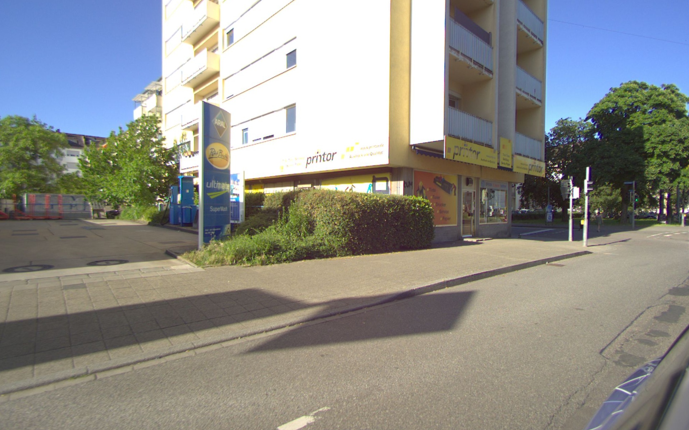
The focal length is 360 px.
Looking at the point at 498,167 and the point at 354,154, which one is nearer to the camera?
the point at 354,154

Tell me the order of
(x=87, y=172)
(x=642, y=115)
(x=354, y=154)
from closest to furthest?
(x=354, y=154)
(x=87, y=172)
(x=642, y=115)

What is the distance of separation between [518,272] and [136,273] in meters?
8.69

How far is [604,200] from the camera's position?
5995 cm

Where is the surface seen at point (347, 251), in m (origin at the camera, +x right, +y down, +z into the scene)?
(0.09, 1.00, 10.22)

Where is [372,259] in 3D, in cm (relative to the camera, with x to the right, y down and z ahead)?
(74, 112, 943)

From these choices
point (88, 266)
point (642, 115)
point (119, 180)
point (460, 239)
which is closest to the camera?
point (88, 266)

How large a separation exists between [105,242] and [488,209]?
16965mm

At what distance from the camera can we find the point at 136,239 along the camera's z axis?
12.4 metres

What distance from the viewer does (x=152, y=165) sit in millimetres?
25448

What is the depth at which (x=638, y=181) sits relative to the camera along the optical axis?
122 ft

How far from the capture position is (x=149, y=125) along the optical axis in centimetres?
2558

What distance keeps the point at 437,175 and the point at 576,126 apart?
1385 inches

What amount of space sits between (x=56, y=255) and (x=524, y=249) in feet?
45.0

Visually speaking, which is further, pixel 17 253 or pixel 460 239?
pixel 460 239

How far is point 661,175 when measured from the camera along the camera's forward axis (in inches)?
1327

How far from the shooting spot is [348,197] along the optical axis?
10179 mm

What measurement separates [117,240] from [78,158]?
16.7 m

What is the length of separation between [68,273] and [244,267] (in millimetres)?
3247

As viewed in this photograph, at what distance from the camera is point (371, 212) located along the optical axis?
10.6m

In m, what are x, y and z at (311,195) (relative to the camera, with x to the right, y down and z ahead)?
(-0.97, -0.55, 10.57)

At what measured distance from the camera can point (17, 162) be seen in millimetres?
37279

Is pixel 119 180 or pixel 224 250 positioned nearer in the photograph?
pixel 224 250
